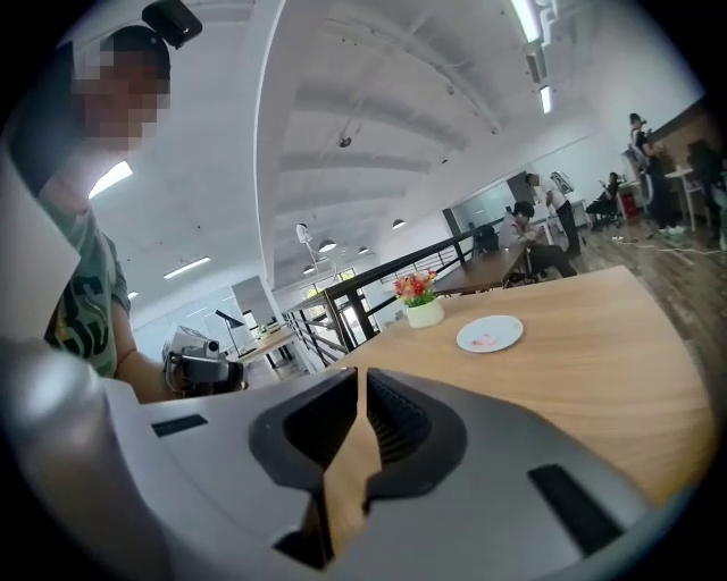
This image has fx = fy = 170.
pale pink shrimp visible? yes
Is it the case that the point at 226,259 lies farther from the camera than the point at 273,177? yes
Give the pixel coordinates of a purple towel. not in frame
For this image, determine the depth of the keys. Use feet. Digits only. not in this picture
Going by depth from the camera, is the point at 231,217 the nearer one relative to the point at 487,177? yes
